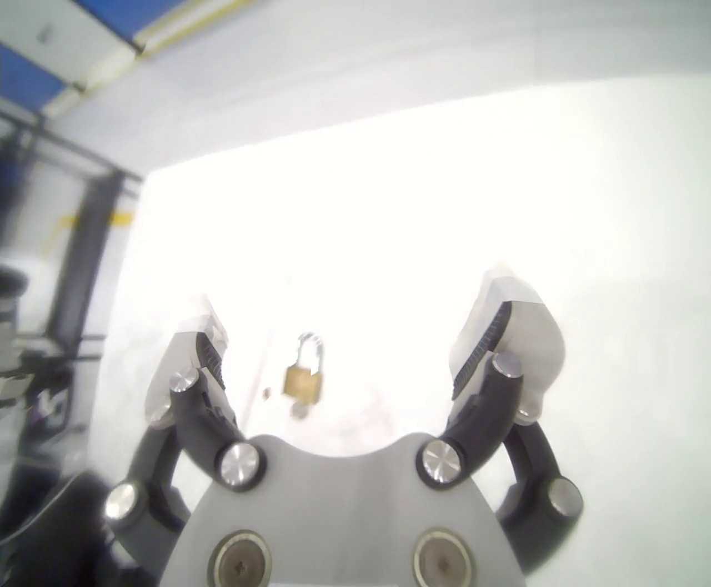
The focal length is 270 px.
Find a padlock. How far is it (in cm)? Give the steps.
Location: (302, 382)
Edge pixels: (300, 402), (311, 332)
Span in pixels = √((311 - 300)² + (402 - 332)²) = 71 px
True span ≈ 8.0 cm
Depth = focal length × true span / span in pixels = 270 × 8.0 / 71 = 30.4 cm
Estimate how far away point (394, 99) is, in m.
1.102
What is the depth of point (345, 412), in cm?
28.1
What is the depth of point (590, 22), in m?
0.800
